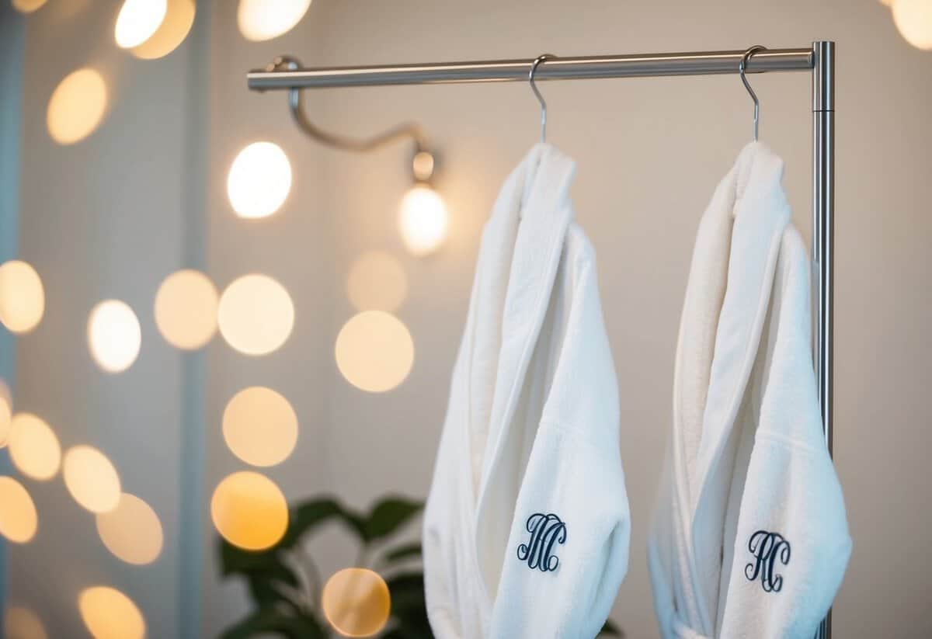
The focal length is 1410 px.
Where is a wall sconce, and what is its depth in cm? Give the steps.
Location: (420, 194)
Edges: (276, 57), (446, 229)
Span in the image = √((446 − 276)² + (229 − 57)²) = 242 px
Actual span ≈ 46.1 cm
Distance = focal length × actual span ÷ span in the image = 1410 × 46.1 ÷ 242 = 268.6 cm
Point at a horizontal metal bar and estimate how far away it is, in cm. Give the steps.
Location: (544, 70)
Edges: (246, 79), (810, 60)
Span in the image = √((810 − 246)² + (79 − 60)²) = 564 px
Actual span ≈ 80.1 cm
Distance = focal length × actual span ÷ span in the image = 1410 × 80.1 ÷ 564 = 200.2 cm
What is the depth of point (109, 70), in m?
2.457
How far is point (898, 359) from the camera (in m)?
2.334
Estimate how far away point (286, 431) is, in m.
2.789
